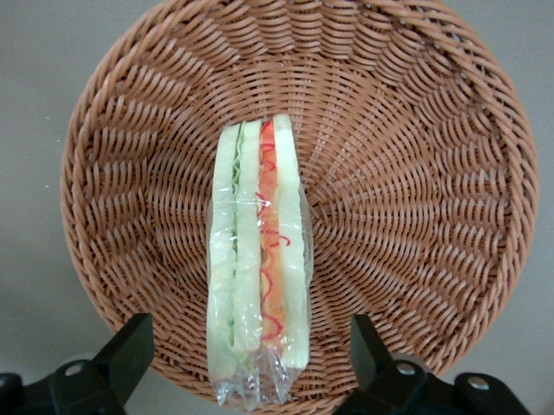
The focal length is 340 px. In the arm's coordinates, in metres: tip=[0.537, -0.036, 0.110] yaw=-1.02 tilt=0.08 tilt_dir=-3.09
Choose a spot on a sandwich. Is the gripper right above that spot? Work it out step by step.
Sandwich: at (258, 268)
Spot straight below the gripper: (254, 319)
Error right in the image ≈ 0.002 m
Error up in the image ≈ 0.024 m
Image right, in the arm's axes = (cos(yaw), sin(yaw)) = (cos(-1.02), sin(-1.02)) = (0.523, -0.852)
Image up, in the arm's axes = (-sin(yaw), cos(yaw)) = (0.852, 0.523)
Move = error right * image right + error up * image up = 0.002 * (0.523, -0.852) + 0.024 * (0.852, 0.523) = (0.021, 0.011) m
Goal = tip + move = (0.537, -0.036) + (0.021, 0.011) = (0.558, -0.025) m
Distance to move = sqrt(0.021^2 + 0.011^2) = 0.024 m
Lined up (within 0.02 m)? 0.024 >= 0.02, so no
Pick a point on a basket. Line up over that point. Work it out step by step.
Basket: at (415, 173)
Spot straight below the gripper: (254, 319)
Error right in the image ≈ 0.105 m
Error up in the image ≈ 0.059 m
Image right, in the arm's axes = (cos(yaw), sin(yaw)) = (cos(-1.02), sin(-1.02)) = (0.523, -0.852)
Image up, in the arm's axes = (-sin(yaw), cos(yaw)) = (0.852, 0.523)
Move = error right * image right + error up * image up = 0.105 * (0.523, -0.852) + 0.059 * (0.852, 0.523) = (0.105, -0.059) m
Goal = tip + move = (0.537, -0.036) + (0.105, -0.059) = (0.642, -0.095) m
Distance to move = sqrt(0.105^2 + (-0.059)^2) = 0.120 m
Lined up before moving (within 0.02 m)? 0.120 >= 0.02, so no
